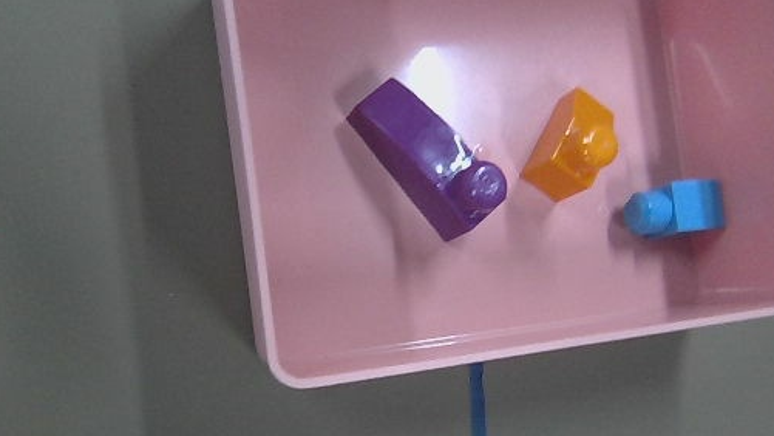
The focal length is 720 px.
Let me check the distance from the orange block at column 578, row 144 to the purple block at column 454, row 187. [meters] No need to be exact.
It comes to 0.09m.
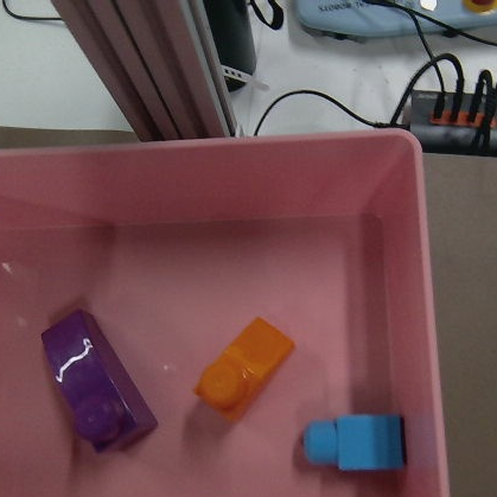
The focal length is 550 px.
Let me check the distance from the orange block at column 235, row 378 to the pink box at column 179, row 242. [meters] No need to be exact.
It comes to 0.12m.
